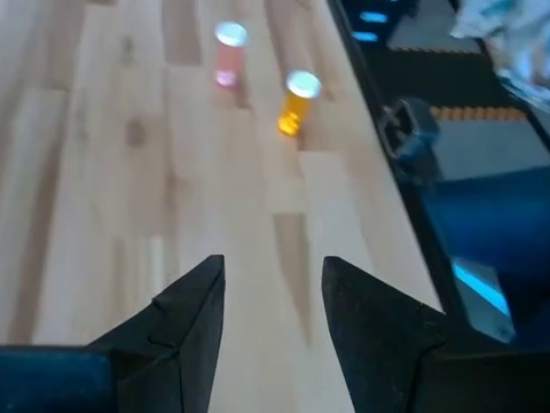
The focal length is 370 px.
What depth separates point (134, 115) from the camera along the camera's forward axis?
357mm

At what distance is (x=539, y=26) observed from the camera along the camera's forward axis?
2.049m

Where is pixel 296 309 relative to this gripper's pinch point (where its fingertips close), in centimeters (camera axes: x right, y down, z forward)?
(1.5, 6.2, 18.7)

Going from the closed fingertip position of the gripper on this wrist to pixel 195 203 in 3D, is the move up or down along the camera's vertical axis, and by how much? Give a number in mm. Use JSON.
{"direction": "up", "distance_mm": 23}

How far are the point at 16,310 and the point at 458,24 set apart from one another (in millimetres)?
2552

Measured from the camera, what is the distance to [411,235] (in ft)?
1.172

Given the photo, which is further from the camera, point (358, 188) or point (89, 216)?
point (358, 188)

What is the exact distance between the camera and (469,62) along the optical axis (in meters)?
2.109

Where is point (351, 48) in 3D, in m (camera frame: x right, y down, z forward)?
(0.097, -0.202, 0.486)

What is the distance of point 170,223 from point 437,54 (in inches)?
86.38

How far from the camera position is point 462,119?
6.167 ft

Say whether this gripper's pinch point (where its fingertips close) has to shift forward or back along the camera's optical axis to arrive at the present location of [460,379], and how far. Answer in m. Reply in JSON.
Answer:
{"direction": "back", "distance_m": 0.057}

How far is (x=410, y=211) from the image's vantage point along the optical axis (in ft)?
1.215

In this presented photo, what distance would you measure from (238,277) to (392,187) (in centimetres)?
18.4

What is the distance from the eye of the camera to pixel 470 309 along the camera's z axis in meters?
0.331

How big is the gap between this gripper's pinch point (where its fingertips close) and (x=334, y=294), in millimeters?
19

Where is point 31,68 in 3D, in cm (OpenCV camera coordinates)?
(-24.9, -14.2, 36.0)

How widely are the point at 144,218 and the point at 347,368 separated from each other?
0.830 feet

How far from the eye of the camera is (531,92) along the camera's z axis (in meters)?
2.063

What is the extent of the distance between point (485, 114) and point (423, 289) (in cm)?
191.6

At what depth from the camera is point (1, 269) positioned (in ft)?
0.851

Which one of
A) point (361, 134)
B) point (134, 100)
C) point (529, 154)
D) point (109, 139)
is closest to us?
point (109, 139)

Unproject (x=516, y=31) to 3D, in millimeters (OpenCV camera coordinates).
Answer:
(1344, -978, 2175)

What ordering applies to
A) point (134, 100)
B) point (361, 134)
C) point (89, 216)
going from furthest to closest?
point (361, 134)
point (134, 100)
point (89, 216)

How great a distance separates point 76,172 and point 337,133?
262 mm

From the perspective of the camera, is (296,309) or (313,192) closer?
(296,309)

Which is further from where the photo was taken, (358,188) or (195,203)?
(358,188)
